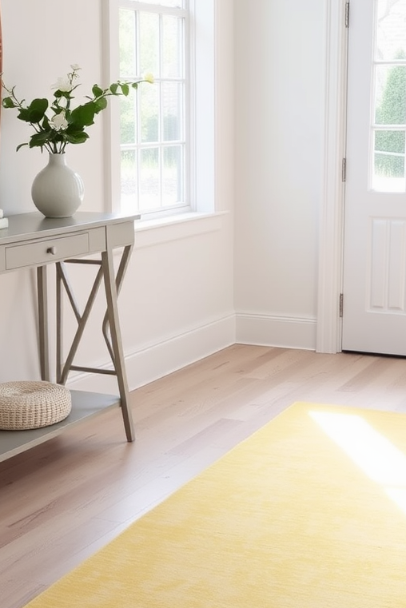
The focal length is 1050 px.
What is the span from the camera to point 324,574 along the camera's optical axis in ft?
9.55

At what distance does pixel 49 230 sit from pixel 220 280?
2.36m

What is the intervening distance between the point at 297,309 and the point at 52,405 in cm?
244

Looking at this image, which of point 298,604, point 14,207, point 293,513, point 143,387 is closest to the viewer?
point 298,604

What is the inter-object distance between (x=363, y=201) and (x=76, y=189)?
217cm

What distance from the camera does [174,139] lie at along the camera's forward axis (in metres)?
5.52

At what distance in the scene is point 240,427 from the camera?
14.2 ft

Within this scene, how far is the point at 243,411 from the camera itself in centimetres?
457

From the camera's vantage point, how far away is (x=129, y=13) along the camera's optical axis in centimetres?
499

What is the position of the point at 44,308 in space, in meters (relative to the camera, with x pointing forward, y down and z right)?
(4.14, 0.02, -0.63)

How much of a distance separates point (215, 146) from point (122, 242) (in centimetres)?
176

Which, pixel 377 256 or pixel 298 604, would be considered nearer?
pixel 298 604

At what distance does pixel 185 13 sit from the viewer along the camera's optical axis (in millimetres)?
5486

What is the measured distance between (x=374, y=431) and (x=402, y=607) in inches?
61.9

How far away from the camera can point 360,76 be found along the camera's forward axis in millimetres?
5450

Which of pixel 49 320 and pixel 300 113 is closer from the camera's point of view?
pixel 49 320

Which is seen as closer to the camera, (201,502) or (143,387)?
(201,502)

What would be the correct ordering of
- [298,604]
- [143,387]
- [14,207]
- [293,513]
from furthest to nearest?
[143,387]
[14,207]
[293,513]
[298,604]

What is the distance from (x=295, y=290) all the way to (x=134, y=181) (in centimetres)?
119

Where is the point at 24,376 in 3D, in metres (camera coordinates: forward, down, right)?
(4.14, 0.29, -0.71)

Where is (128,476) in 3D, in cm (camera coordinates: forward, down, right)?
(371, 61, -26)

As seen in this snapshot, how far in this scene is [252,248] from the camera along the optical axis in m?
5.89

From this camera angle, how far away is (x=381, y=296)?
18.4 feet
